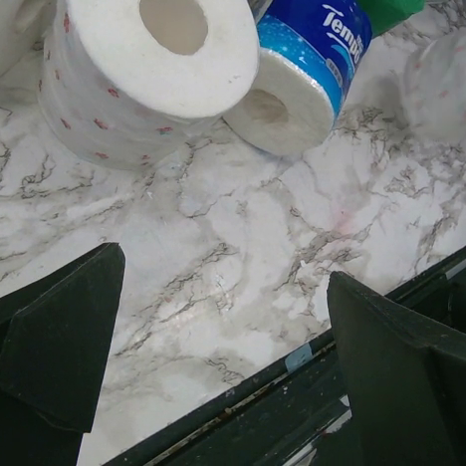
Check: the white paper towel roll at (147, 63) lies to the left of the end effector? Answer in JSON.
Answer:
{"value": true}
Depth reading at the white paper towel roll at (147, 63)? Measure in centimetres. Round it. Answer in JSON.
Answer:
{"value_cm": 20}
